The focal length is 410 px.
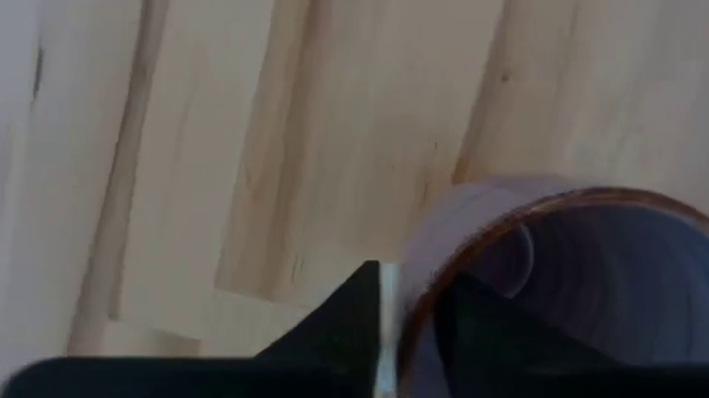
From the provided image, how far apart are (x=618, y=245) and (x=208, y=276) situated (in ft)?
0.550

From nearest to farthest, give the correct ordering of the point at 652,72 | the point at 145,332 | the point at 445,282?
the point at 445,282 → the point at 652,72 → the point at 145,332

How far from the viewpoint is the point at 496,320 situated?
0.070 meters

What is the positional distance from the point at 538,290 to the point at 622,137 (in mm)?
80

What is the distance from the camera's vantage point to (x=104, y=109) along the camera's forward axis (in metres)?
0.183

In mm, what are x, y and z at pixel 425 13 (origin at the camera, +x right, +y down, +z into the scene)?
(30, -78, 174)

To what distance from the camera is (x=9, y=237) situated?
19.3cm

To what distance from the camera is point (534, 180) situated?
0.180 meters

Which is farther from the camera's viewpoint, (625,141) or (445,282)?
(625,141)

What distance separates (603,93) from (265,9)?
15.0cm

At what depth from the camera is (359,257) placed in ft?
0.625

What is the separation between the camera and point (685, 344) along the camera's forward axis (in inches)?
4.00

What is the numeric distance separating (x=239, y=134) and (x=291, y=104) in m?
0.027

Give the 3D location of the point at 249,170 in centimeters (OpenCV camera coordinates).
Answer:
(-4.7, -1.3, 18.6)

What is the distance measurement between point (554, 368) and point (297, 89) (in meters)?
0.154

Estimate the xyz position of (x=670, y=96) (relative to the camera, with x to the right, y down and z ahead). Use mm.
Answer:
(141, -46, 176)

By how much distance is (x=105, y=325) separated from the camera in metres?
0.199

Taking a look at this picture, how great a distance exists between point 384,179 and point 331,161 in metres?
0.025

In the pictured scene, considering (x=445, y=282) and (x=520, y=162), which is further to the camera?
(x=520, y=162)

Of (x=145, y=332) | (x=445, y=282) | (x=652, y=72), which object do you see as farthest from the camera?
(x=145, y=332)

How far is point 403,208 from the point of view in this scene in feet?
0.612

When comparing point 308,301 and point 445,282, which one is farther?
point 308,301

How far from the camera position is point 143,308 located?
0.647 ft
